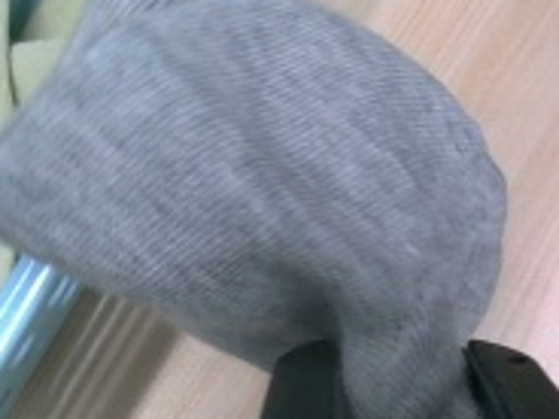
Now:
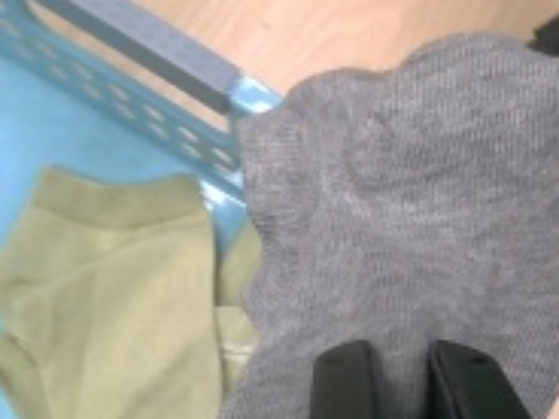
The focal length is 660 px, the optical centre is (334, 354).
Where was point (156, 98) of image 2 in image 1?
out of view
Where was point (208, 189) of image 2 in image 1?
out of view
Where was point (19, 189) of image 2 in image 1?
out of view
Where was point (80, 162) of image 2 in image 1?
out of view
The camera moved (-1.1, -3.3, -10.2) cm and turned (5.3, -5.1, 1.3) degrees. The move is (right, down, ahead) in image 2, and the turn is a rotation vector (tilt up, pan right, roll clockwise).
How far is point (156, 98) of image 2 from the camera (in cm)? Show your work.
In image 1: out of view, so can't triangulate
Depth ≈ 23.4 cm
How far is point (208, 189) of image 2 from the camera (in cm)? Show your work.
In image 1: out of view, so can't triangulate
Depth ≈ 27.7 cm
